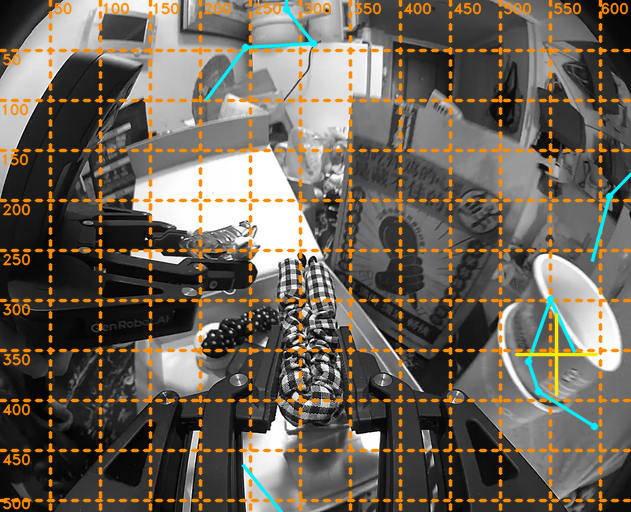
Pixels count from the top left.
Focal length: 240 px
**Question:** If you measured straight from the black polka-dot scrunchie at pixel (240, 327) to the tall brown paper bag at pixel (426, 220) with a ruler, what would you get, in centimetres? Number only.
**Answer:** 19.3

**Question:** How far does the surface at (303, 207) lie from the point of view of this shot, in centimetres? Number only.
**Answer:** 35.1

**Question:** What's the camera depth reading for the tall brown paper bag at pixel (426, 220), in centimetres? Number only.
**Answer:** 17.7

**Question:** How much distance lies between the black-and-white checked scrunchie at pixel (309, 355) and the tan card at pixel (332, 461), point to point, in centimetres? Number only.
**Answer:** 10.4

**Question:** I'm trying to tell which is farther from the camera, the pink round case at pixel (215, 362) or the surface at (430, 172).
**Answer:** pink round case at pixel (215, 362)

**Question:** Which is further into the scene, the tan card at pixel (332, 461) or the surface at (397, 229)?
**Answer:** surface at (397, 229)

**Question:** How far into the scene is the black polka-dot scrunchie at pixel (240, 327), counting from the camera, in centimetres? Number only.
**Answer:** 22.4

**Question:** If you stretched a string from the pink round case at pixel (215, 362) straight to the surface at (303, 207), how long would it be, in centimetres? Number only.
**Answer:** 24.3

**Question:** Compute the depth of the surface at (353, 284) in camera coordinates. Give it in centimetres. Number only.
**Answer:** 26.8

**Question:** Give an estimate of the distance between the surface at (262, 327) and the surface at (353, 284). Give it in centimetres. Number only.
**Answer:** 11.0

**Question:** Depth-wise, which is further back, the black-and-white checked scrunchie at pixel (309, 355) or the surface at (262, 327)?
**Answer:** surface at (262, 327)

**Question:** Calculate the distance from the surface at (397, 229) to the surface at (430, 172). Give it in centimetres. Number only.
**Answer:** 6.1

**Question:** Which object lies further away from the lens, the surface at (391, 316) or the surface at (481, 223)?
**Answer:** surface at (391, 316)

